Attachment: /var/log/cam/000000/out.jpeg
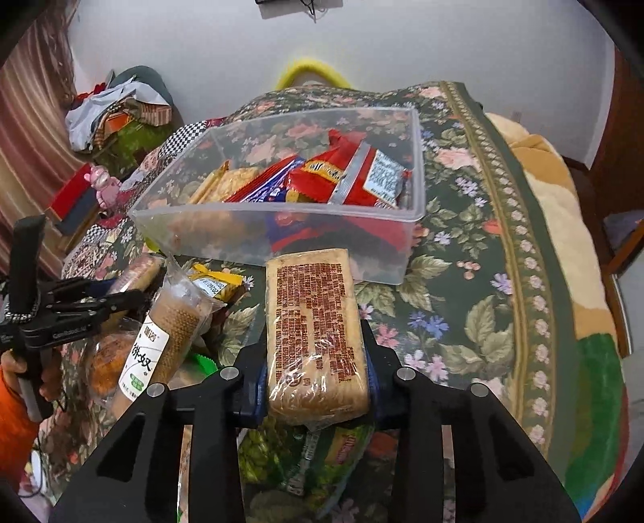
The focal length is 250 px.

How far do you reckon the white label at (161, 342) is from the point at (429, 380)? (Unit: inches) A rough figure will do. Best guess: 5 in.
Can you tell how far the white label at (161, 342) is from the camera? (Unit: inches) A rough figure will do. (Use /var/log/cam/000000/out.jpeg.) Estimated at 5 in.
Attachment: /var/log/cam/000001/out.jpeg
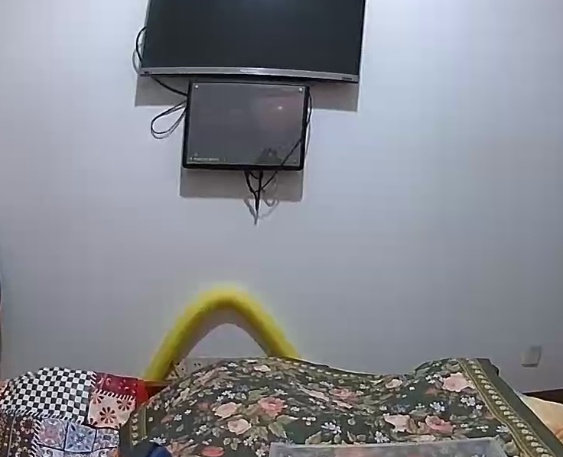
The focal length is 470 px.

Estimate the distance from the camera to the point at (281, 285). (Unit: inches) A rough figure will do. Its depth is about 64 in.
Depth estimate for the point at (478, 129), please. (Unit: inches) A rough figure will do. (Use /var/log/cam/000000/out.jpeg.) Somewhere near 10 in.
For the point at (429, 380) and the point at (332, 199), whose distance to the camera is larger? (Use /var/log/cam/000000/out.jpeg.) It would be the point at (332, 199).
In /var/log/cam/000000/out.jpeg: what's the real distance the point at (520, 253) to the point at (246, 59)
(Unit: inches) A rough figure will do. I get 58 in.
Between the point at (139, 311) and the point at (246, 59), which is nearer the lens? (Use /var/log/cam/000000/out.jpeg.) The point at (139, 311) is nearer.
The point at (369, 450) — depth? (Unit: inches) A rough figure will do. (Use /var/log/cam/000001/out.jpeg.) 18 in from the camera.
